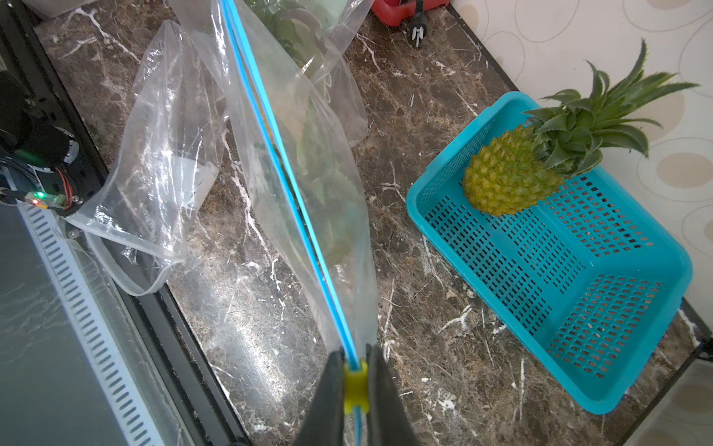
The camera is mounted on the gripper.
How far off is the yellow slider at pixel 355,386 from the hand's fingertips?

About 12 millimetres.

